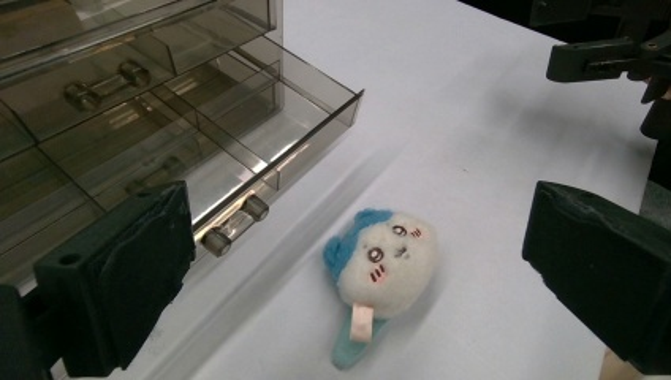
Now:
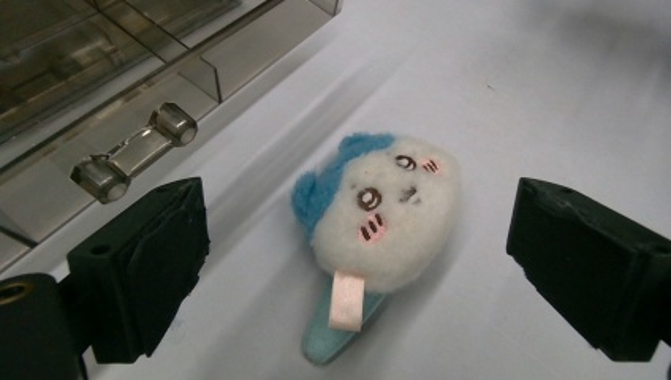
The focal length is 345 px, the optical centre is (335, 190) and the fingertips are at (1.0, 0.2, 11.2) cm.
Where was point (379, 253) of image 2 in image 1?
[382, 290]
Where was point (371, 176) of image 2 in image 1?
[376, 240]
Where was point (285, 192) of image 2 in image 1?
[317, 250]
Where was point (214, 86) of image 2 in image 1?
[275, 181]
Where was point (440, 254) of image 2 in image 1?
[424, 293]
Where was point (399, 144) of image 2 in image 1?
[395, 218]
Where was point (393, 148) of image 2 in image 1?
[391, 220]
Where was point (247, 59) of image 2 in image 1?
[297, 164]
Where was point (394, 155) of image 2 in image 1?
[392, 226]
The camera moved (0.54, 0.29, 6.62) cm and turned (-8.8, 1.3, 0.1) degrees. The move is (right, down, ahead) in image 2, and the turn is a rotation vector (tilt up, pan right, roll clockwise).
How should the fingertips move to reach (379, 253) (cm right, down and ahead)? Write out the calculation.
In image 1: (382, 290)
Lens distortion: small
Without the rotation = (382, 290) rotated by (8.8, -1.3, -0.1) degrees = (373, 234)
Shift in y = 234 - 253 = -19 px
Pixels from centre = 234 - 190 = 44 px
Depth = (focal length · move down - pixels from centre · move ahead) / shift = (345 · 0.29 - 44 · 6.62) / (-19) = (100.05 - 291.28) / (-19) = -191.23 / (-19) = 10.1 cm
Right of the camera = (x - centre x) · depth / focal length = (379 - 335) · 10.1 / 345 = 1.3 cm
Down from the camera = (y - centre y) · depth / focal length = (253 - 190) · 10.1 / 345 = 1.8 cm
From the fingertips = (right, down, depth) - fingertips = (1.3, 1.8, 10.1) - (1.0, 0.2, 11.2) = (0.3, 1.6, -1.1) cm
Would the fingertips close on that exact spot? maybe
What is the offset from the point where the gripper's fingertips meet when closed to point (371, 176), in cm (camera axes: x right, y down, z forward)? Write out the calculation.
In image 1: (376, 240)
Lens distortion: small
Without the rotation = (376, 240) rotated by (8.8, -1.3, -0.1) degrees = (368, 187)
Shift in y = 187 - 176 = 11 px
Pixels from centre = 187 - 190 = -3 px
Depth = (focal length · move down - pixels from centre · move ahead) / shift = (345 · 0.29 - (-3) · 6.62) / 11 = (100.05 - (-19.86)) / 11 = 119.91 / 11 = 10.9 cm
Right of the camera = (x - centre x) · depth / focal length = (371 - 335) · 10.9 / 345 = 1.1 cm
Down from the camera = (y - centre y) · depth / focal length = (176 - 190) · 10.9 / 345 = -0.4 cm
From the fingertips = (right, down, depth) - fingertips = (1.1, -0.4, 10.9) - (1.0, 0.2, 11.2) = (0.1, -0.6, -0.3) cm
Would the fingertips close on that exact spot? yes
